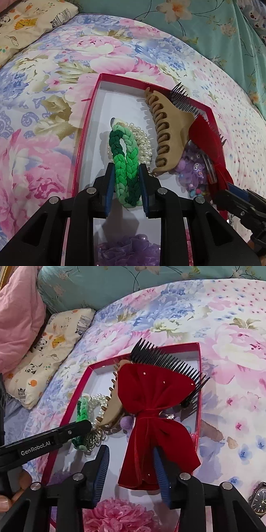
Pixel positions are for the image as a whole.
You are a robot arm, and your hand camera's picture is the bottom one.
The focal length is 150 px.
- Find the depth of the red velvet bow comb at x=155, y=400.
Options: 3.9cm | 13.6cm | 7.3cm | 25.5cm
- 13.6cm
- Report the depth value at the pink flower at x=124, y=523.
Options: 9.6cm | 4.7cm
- 9.6cm
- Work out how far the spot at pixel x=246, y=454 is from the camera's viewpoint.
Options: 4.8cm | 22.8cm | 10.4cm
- 10.4cm
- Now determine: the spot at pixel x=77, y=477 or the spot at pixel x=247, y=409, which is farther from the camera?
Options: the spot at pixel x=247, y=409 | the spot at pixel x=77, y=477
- the spot at pixel x=247, y=409
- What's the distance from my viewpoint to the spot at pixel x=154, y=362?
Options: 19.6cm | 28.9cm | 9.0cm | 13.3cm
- 19.6cm
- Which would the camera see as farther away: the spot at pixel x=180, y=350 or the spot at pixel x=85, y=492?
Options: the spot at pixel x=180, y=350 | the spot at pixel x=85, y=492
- the spot at pixel x=180, y=350
